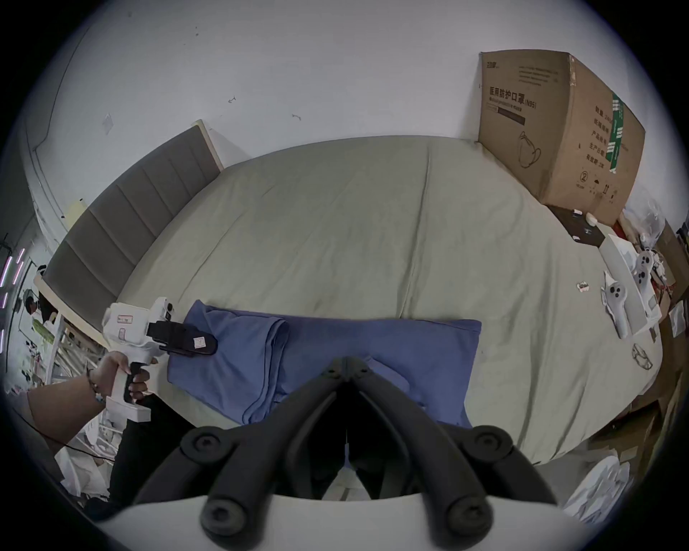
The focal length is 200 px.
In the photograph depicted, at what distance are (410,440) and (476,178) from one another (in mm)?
688

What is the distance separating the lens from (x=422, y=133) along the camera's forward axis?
82.1 centimetres

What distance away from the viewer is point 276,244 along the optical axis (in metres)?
0.426

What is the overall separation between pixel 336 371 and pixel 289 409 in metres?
0.032

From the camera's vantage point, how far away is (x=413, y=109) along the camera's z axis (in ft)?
2.391

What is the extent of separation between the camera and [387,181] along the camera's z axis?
0.524m

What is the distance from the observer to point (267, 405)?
215mm

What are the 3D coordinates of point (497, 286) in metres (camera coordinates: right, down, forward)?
(0.257, 0.018, 0.279)

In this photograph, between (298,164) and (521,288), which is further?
(298,164)

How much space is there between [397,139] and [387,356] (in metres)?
0.924

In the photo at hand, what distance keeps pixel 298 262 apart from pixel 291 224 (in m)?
0.131

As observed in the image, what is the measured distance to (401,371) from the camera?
0.219 metres

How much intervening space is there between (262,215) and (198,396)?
46.3cm

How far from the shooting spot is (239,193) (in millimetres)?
667

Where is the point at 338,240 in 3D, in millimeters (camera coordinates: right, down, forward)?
(-11, -71, 400)

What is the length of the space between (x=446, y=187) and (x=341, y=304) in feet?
1.402

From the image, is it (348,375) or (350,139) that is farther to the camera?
(350,139)

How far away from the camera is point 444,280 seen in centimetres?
30.4

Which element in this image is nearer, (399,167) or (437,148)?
(399,167)

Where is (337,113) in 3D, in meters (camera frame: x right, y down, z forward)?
(-0.032, -0.807, 0.801)

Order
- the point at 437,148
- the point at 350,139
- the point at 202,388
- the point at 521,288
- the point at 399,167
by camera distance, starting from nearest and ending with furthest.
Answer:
the point at 202,388 < the point at 521,288 < the point at 399,167 < the point at 437,148 < the point at 350,139

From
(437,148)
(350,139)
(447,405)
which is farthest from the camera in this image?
(350,139)

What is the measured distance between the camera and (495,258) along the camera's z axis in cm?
31.2
